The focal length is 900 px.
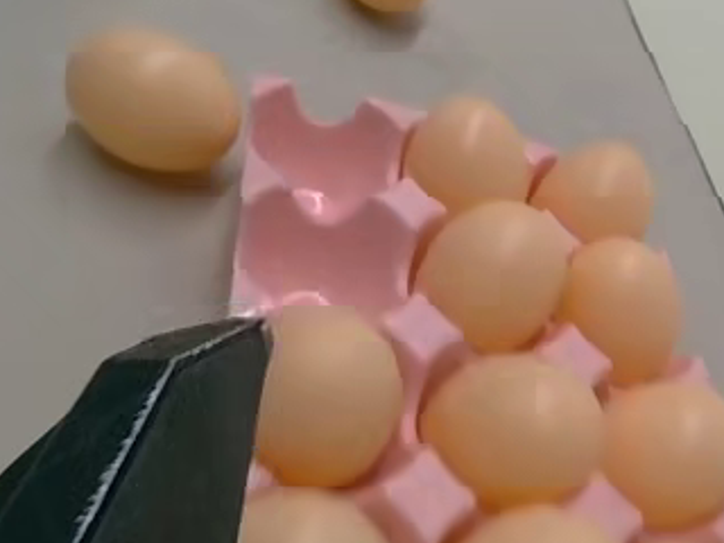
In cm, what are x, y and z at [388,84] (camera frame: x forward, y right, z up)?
(34.8, 1.1, 7.1)

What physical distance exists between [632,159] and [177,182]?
148 millimetres

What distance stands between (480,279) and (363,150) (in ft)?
0.236

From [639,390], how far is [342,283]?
8.8 cm

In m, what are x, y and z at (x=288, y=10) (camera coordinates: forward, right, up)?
(0.355, -0.027, 0.100)

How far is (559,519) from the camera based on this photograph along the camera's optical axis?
0.637ft

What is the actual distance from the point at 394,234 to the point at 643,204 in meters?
0.091

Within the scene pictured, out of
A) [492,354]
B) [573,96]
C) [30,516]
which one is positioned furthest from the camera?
[573,96]

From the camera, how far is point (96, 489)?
0.065m

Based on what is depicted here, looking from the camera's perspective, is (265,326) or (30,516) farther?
(265,326)

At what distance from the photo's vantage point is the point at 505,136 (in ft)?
0.920

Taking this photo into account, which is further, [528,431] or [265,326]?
[528,431]

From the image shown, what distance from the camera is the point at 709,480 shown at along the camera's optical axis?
8.69 inches

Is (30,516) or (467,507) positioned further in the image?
(467,507)

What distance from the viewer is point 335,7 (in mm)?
366

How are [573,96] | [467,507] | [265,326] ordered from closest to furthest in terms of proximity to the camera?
[265,326], [467,507], [573,96]

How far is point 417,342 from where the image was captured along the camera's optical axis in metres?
0.229

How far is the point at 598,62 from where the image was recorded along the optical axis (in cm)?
41.3

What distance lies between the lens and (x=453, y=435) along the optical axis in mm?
212

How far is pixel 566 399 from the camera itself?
0.697ft

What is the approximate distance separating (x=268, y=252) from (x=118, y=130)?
0.176ft

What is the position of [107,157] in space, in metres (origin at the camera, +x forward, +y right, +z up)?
(0.278, -0.074, 0.034)

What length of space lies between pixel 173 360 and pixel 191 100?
194mm
